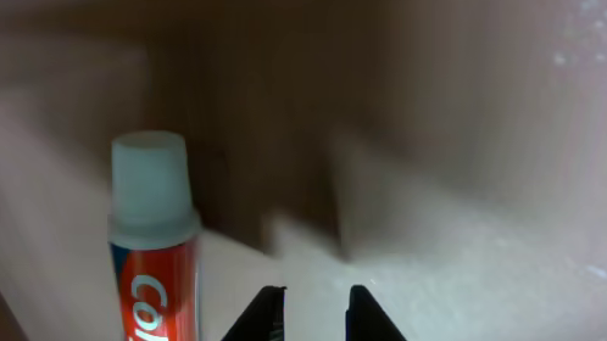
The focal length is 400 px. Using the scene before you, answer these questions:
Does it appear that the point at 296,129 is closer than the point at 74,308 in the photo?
Yes

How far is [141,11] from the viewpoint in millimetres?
93

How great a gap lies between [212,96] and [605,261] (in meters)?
0.12

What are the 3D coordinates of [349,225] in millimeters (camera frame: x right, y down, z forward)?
(13, 15, 110)

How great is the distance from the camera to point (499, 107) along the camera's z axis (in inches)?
3.80

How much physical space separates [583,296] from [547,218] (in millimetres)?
29

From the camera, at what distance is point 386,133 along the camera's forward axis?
0.10m

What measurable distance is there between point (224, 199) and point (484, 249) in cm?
7.3

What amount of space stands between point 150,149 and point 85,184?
0.04m

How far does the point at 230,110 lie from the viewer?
99mm

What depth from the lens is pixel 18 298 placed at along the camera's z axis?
124 millimetres

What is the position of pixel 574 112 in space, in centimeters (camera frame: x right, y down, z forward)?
(6.7, -1.4, 9.6)

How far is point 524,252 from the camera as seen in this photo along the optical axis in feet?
0.36

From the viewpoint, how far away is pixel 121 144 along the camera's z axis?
3.45 inches

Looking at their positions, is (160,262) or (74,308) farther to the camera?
(74,308)

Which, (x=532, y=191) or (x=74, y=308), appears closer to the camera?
(x=532, y=191)

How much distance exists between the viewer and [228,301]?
0.12 meters

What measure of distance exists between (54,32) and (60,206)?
1.89 inches

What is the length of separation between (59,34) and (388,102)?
8.3 centimetres

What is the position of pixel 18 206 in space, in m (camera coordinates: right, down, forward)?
(-0.082, 0.010, 0.113)

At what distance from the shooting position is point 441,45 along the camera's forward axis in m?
0.09
